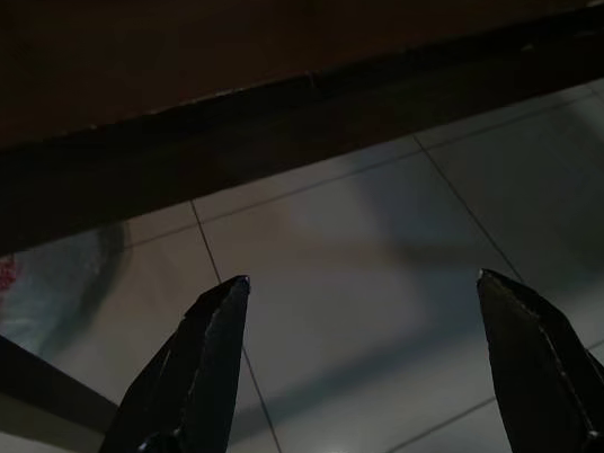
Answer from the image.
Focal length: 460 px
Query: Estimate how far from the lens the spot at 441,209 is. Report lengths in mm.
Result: 982 mm.
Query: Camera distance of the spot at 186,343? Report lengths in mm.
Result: 83 mm.
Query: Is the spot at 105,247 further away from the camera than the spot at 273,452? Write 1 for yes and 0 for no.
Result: 1
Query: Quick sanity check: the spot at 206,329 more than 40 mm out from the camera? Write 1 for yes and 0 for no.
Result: 1
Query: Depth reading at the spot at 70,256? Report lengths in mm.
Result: 856 mm.
